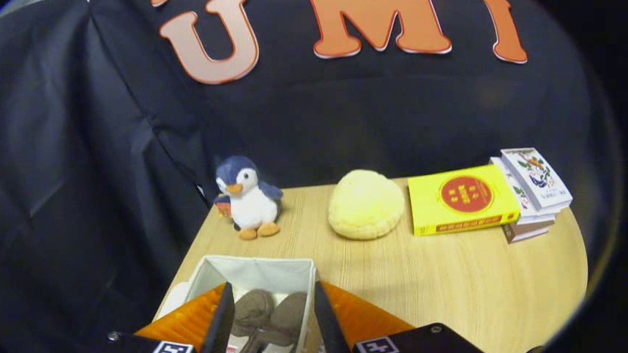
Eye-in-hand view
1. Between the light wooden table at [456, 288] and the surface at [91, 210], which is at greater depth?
The surface at [91, 210].
